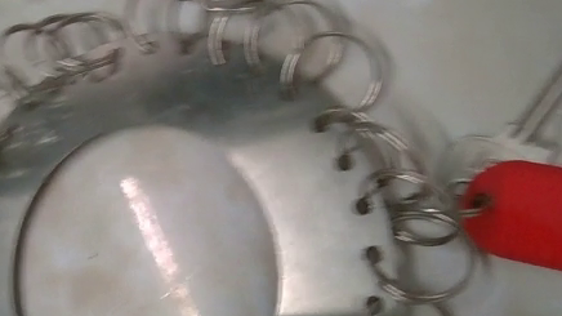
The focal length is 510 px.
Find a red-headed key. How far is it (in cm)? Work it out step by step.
Location: (548, 216)
Edge pixels: (536, 264), (553, 166)
Apparent size = sqrt((553 - 536)^2 + (264 - 166)^2) = 99 px
Actual size ≈ 2.2 cm
Depth = focal length * actual size / apparent size = 510 * 2.2 / 99 = 11.3 cm
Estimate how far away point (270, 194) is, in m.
0.135
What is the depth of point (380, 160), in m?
0.126
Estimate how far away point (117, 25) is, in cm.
15.8
